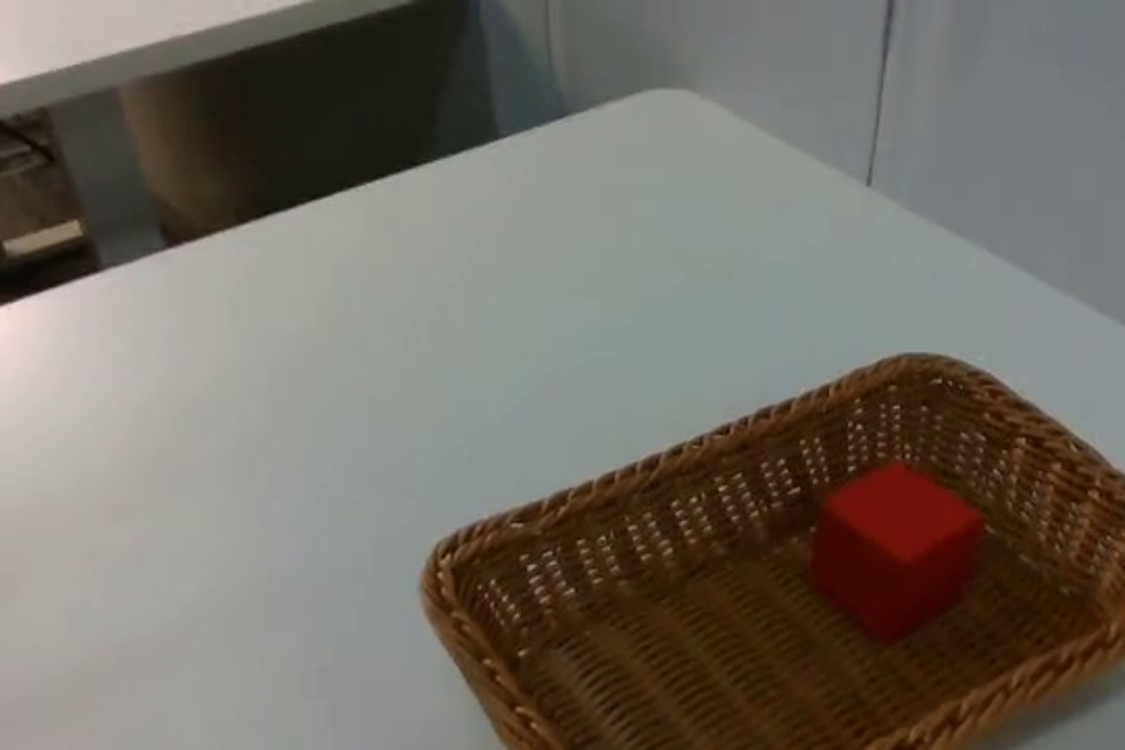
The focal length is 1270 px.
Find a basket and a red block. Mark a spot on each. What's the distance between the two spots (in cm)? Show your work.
Basket: pixel (636, 626), depth ≈ 54.7 cm
Red block: pixel (896, 536), depth ≈ 51.3 cm
Gap across the image ≈ 11.3 cm
Depth gap = 54.7 - 51.3 = 3.4 cm
Total distance = √(gap across the image² + depth gap²) = √(11.3² + 3.4²) = 11.8 cm
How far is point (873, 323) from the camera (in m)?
0.740
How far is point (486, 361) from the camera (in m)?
0.708
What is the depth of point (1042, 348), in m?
0.724
